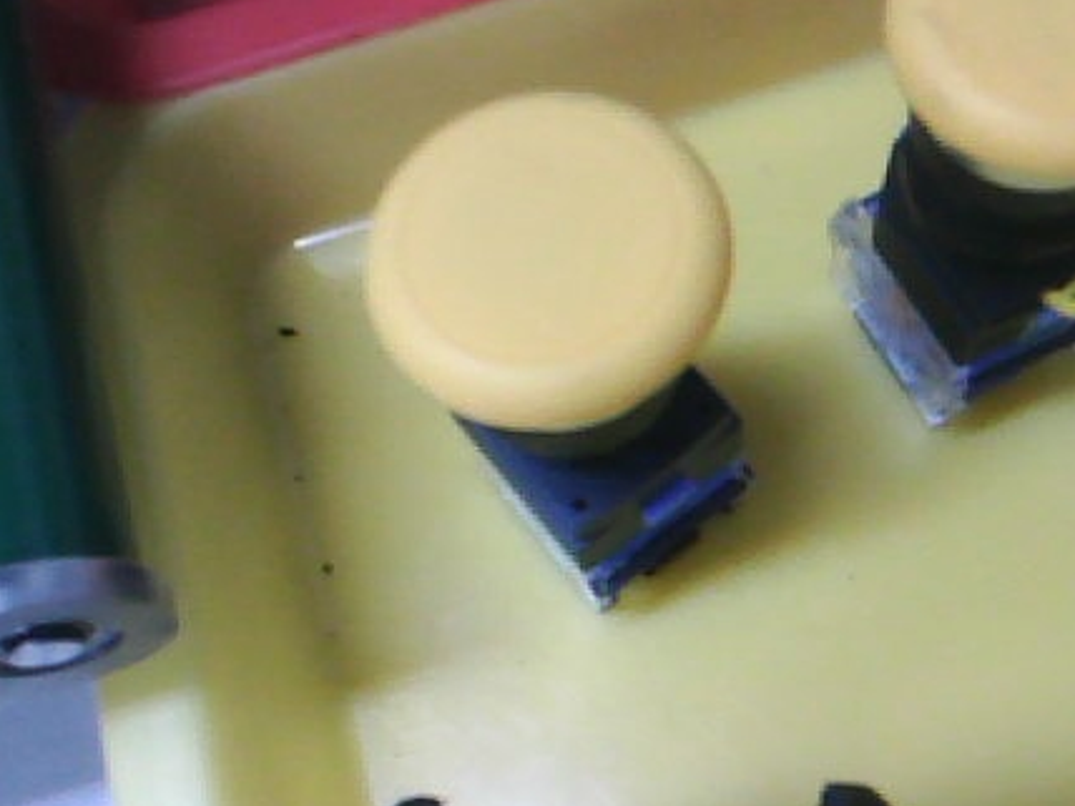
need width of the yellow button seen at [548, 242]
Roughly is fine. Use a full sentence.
The true width of the yellow button seen at [548, 242] is 4 centimeters.

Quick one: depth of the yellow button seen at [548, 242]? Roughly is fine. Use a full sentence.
The yellow button seen at [548, 242] lies at roughly 12 centimeters from the camera.

